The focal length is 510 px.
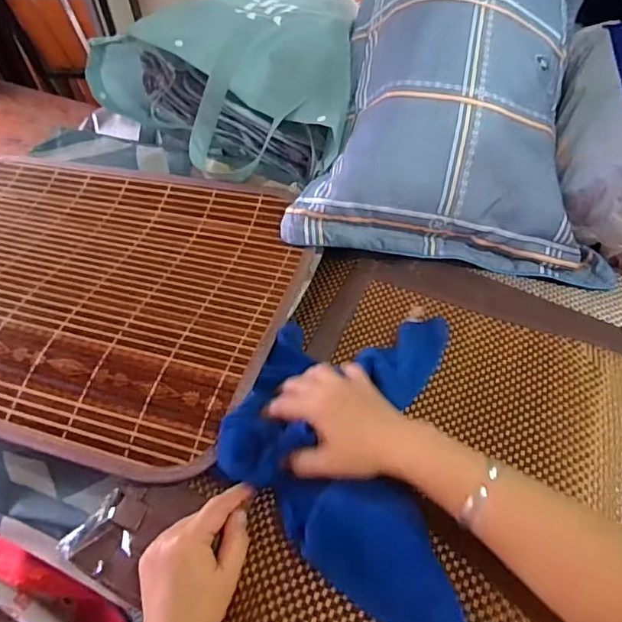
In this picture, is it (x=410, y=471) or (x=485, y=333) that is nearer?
(x=410, y=471)

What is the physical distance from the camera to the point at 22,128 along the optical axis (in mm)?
1500

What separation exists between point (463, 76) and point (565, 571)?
1.727ft

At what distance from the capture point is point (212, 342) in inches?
21.67

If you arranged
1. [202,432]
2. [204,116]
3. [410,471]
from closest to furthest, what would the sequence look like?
[410,471], [202,432], [204,116]

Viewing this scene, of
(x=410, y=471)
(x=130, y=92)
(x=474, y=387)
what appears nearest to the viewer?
(x=410, y=471)

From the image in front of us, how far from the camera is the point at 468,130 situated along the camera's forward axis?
1.954 feet

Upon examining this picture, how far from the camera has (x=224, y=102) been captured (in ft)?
2.32

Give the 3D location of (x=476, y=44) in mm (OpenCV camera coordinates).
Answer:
(210, -338, 616)

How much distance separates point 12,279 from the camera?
637 millimetres

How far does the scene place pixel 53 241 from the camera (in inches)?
27.19

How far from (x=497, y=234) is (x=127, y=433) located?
1.561 feet

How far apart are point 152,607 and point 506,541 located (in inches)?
10.88

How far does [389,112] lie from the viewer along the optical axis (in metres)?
0.62

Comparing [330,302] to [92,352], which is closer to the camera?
[92,352]

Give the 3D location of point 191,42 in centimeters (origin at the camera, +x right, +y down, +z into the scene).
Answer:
(-16.6, -37.5, 67.5)

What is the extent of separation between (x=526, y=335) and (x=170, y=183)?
0.52 metres

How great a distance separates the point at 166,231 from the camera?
0.69 m

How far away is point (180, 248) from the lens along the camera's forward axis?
663 millimetres

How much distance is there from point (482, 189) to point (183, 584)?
1.678 ft

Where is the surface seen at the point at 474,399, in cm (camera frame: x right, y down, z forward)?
(17.0, 8.9, 53.9)

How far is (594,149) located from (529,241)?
127mm

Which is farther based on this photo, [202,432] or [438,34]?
[438,34]
